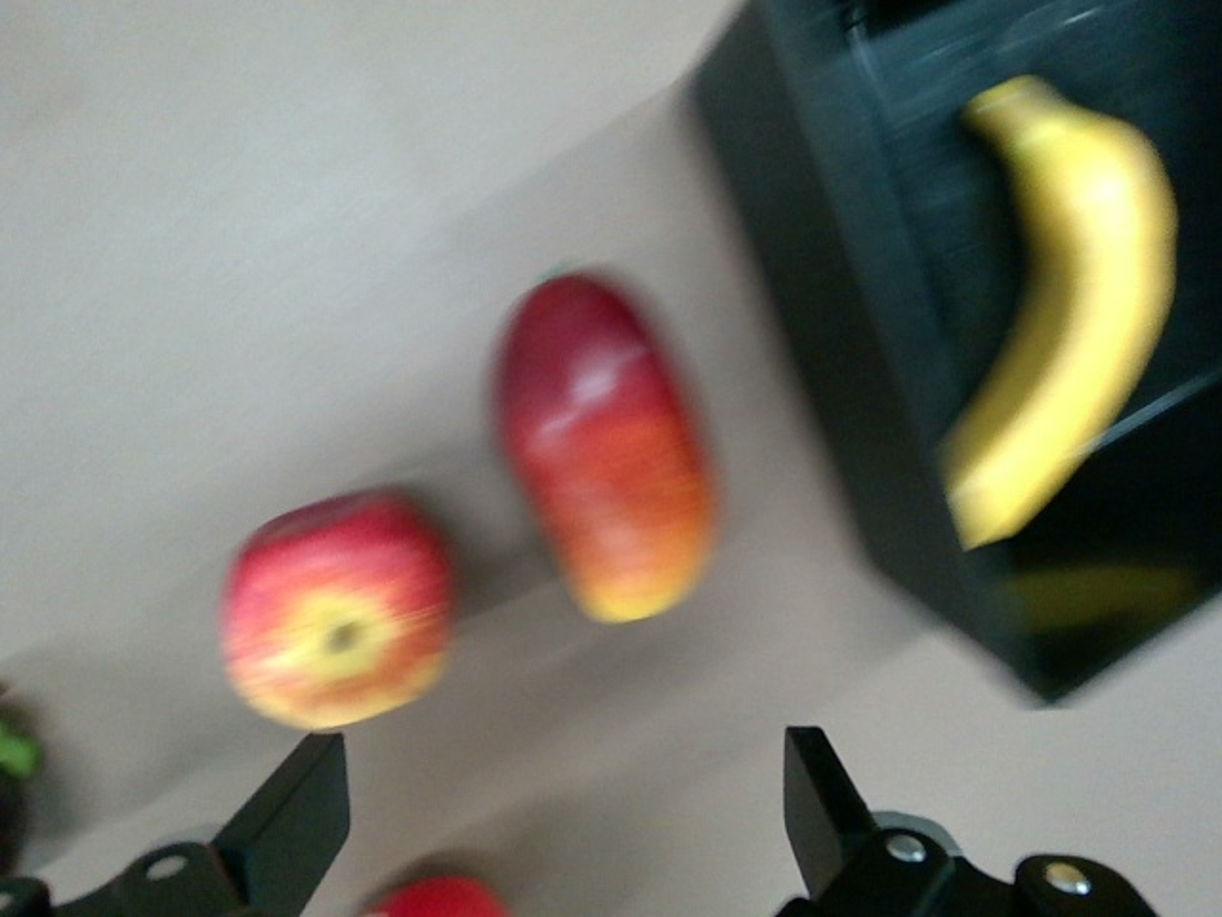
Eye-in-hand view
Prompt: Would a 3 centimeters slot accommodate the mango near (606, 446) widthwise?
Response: no

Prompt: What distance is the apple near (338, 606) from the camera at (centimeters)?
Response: 20.8

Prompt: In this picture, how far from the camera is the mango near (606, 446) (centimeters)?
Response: 22.6

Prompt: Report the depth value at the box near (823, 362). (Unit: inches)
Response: 10.3

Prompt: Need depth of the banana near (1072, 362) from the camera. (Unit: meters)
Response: 0.292

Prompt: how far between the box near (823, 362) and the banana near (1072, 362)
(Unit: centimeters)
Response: 11.3

